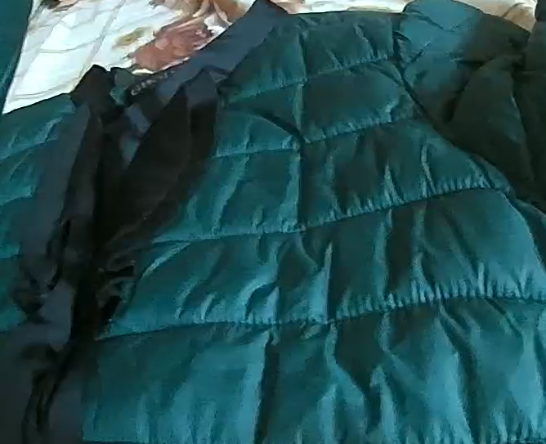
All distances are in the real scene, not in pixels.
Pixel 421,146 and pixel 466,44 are 0.083 m apart.
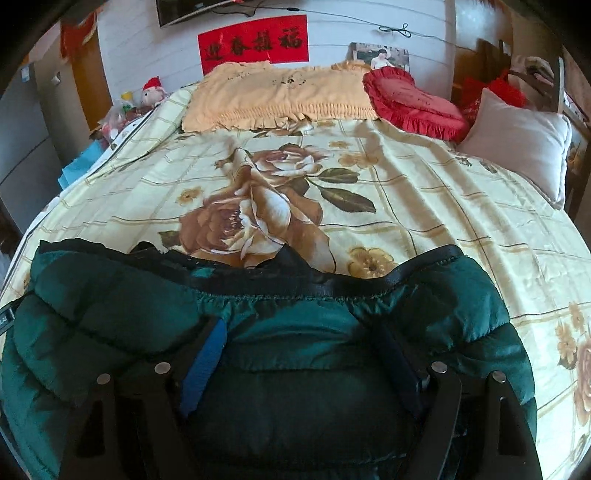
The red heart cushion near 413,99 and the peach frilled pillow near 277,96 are 0.426 m apart.
